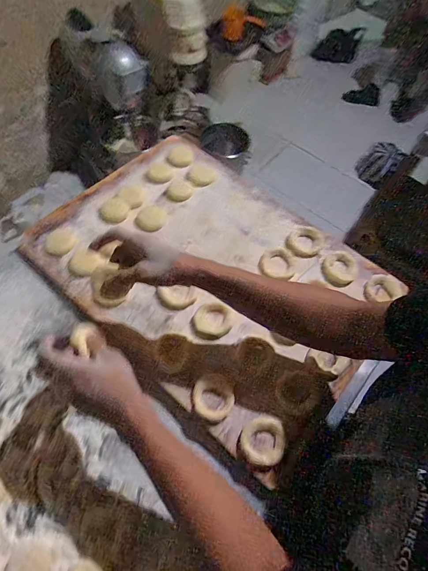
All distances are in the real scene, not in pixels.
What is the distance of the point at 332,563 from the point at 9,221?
6.230 feet

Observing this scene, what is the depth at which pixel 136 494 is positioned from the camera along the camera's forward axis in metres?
0.48

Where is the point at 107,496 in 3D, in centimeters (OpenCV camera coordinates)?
(-14.8, 29.3, 47.3)

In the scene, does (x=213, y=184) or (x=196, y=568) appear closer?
(x=196, y=568)

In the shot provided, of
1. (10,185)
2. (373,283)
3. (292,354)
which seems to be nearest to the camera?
(292,354)

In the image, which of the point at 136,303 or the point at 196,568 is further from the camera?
the point at 136,303

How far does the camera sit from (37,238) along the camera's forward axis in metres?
0.64

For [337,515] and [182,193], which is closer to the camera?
[337,515]

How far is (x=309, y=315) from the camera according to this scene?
1.492 feet

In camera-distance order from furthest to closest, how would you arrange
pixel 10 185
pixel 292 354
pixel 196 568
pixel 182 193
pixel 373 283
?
1. pixel 10 185
2. pixel 182 193
3. pixel 373 283
4. pixel 292 354
5. pixel 196 568

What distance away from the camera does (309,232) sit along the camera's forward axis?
679 mm

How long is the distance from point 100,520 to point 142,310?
0.30 meters

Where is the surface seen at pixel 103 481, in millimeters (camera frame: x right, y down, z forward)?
(-156, 278, 481)

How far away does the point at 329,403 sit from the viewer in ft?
1.70

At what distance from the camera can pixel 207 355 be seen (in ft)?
1.80

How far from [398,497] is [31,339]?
1.902 feet

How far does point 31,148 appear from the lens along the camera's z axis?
1.61 metres

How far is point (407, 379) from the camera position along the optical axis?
1.422 ft

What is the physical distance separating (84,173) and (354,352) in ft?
5.55

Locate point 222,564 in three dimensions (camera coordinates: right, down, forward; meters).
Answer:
(0.010, 0.352, 0.428)

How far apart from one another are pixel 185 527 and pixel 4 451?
0.28 m

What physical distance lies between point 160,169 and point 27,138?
1.20 metres

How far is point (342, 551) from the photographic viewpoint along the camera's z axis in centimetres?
41.7
